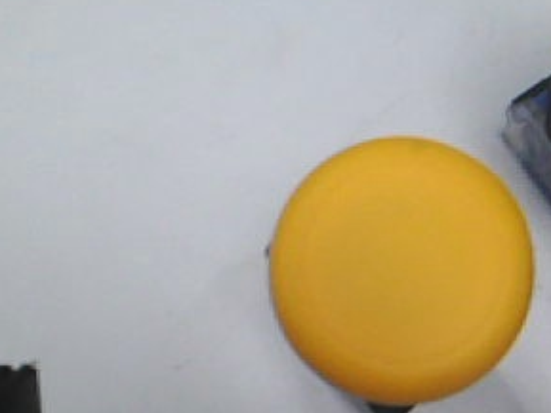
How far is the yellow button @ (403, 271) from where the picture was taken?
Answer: approx. 5.1 in
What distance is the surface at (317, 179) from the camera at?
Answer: approx. 5.3 in
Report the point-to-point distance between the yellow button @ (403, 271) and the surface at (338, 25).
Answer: approx. 4.1 in
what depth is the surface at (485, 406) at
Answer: approx. 7.7 in
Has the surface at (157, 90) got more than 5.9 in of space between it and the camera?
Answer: yes
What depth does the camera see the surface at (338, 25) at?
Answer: approx. 8.6 in
